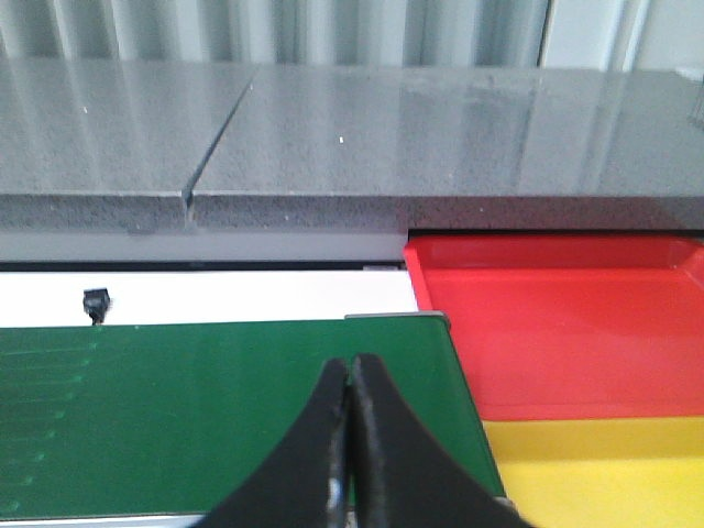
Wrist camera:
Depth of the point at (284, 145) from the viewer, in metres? 0.643 metres.
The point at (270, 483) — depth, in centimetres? 7.0 centimetres.
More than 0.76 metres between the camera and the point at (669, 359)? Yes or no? No.
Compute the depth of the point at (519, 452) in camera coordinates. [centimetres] 37.5 centimetres.
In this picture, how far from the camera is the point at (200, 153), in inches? 24.2 inches.
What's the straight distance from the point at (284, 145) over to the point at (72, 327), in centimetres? 33.6 centimetres.
